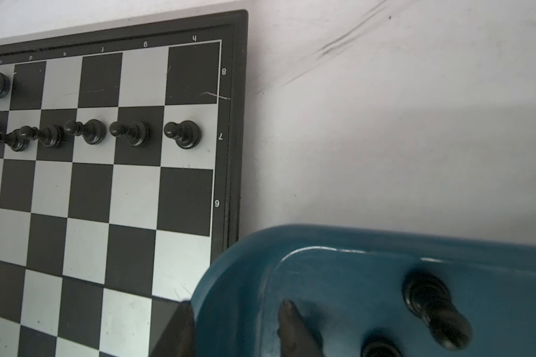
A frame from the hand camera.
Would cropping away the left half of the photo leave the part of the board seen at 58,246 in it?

No

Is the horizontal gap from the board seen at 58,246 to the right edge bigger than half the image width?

Yes

